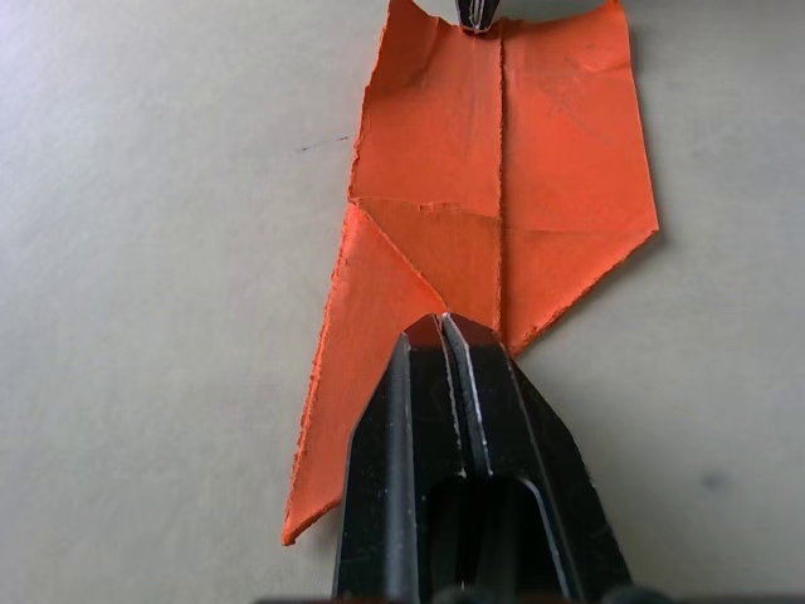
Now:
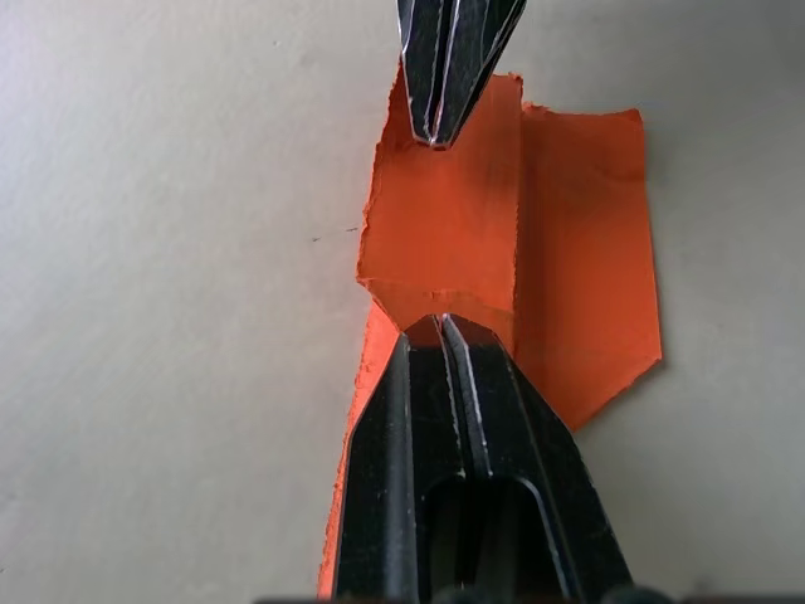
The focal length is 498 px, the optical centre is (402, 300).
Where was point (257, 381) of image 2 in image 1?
[238, 280]
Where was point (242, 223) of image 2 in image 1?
[233, 137]
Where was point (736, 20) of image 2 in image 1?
out of view
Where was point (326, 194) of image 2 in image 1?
[319, 108]
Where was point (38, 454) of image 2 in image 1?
[18, 348]
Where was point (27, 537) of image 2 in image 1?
[1, 424]
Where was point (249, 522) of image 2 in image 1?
[221, 412]
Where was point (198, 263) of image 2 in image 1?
[187, 174]
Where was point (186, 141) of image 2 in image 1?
[184, 66]
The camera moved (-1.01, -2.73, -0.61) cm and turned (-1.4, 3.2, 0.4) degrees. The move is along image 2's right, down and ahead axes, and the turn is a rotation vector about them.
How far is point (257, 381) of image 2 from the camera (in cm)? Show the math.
In image 1: (238, 280)
Lens distortion: small
Without the rotation = (238, 280) rotated by (1.4, -3.2, -0.4) degrees = (206, 269)
Shift in y = 269 - 381 = -112 px
Pixels from centre = 269 - 300 = -31 px
Depth = (focal length * move down - pixels from centre * move ahead) / shift = (498 * (-2.73) - (-31) * (-0.61)) / (-112) = (-1359.54 - 18.91) / (-112) = -1378.45 / (-112) = 12.3 cm
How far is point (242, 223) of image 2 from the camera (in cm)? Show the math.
In image 1: (233, 137)
Lens distortion: small
Without the rotation = (233, 137) rotated by (1.4, -3.2, -0.4) degrees = (199, 121)
Shift in y = 121 - 223 = -102 px
Pixels from centre = 121 - 300 = -179 px
Depth = (focal length * move down - pixels from centre * move ahead) / shift = (498 * (-2.73) - (-179) * (-0.61)) / (-102) = (-1359.54 - 109.19) / (-102) = -1468.73 / (-102) = 14.4 cm
